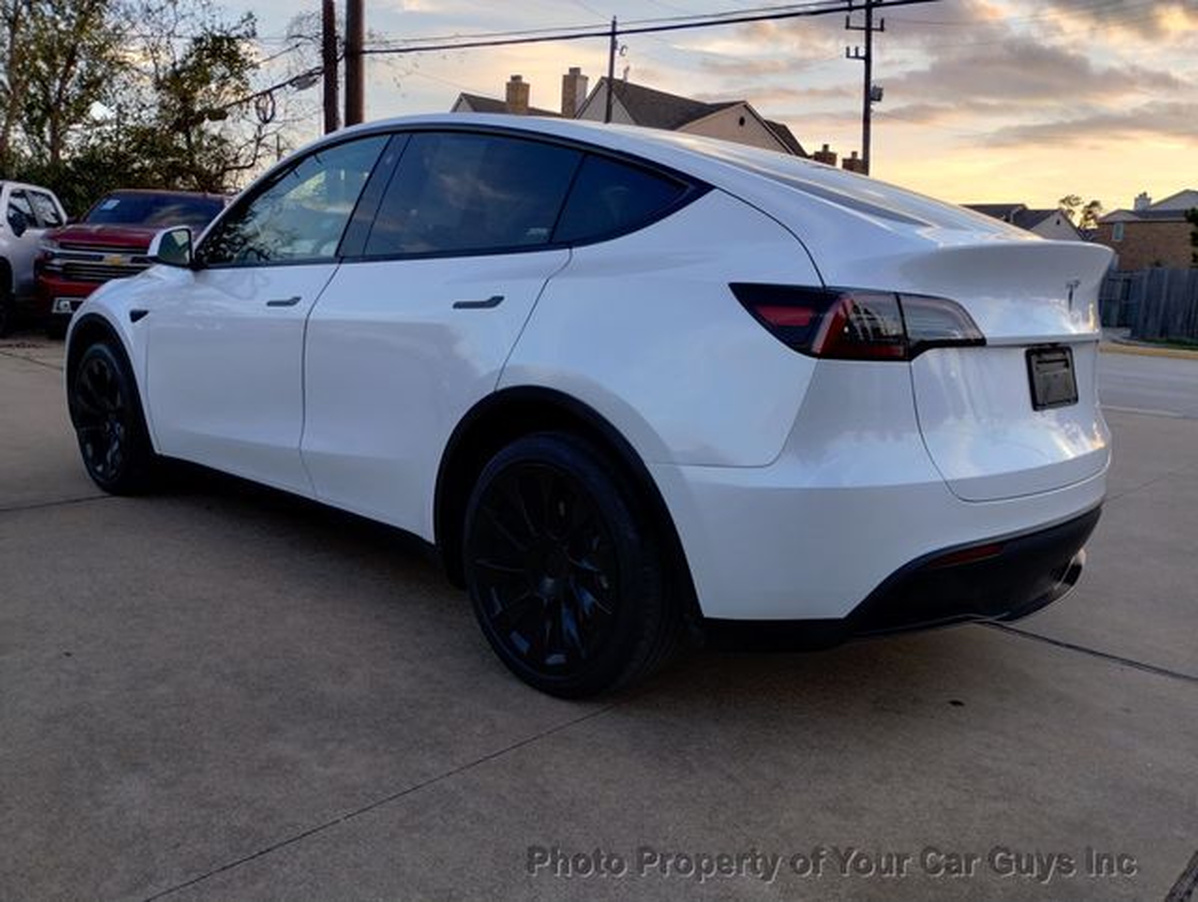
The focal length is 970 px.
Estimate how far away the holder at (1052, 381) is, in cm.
251.7
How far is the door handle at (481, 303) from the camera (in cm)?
260.5
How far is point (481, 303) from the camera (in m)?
2.59
